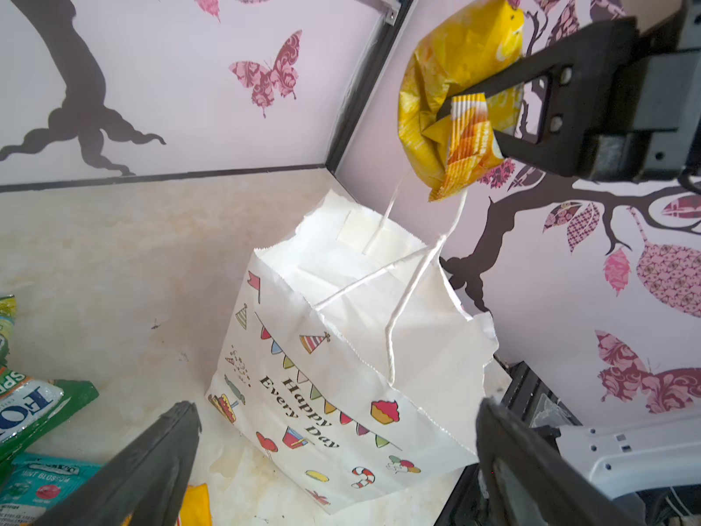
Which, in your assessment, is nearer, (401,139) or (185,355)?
(401,139)

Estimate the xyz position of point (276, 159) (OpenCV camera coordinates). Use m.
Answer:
(-0.210, -0.274, 0.808)

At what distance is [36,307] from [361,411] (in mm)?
428

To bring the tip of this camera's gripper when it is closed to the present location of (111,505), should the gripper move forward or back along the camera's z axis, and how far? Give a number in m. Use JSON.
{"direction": "back", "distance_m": 0.031}

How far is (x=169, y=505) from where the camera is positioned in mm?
86

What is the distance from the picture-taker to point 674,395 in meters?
0.564

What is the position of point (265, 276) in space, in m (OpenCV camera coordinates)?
(-0.064, 0.009, 0.217)

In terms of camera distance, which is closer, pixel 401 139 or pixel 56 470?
pixel 401 139

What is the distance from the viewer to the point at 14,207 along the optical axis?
1.333ft

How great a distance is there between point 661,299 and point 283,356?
0.660m

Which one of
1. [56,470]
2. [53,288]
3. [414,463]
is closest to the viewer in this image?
[414,463]

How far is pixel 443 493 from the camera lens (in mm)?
448

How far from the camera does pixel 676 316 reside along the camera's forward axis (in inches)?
21.01

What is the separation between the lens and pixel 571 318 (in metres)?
0.636

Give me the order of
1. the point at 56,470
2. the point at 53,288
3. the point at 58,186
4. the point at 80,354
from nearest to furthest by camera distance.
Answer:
the point at 56,470, the point at 80,354, the point at 53,288, the point at 58,186

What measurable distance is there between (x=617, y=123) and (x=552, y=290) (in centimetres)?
59.6

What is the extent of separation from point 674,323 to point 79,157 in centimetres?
106.9

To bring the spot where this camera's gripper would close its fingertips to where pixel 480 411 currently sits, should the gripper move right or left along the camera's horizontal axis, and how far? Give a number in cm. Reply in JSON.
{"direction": "right", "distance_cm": 4.6}

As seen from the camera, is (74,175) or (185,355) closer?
(185,355)

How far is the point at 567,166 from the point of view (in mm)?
159

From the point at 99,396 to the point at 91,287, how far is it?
0.485 feet

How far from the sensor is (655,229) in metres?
0.520

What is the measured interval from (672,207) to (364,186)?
63.5 cm

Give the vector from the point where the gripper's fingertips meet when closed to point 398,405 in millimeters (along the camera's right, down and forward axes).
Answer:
(38, 42, 107)

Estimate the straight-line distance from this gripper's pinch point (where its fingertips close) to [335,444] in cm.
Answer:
18.5

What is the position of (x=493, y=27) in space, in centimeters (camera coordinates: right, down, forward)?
(6.3, -9.9, 13.1)

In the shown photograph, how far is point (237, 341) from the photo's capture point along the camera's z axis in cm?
27.3
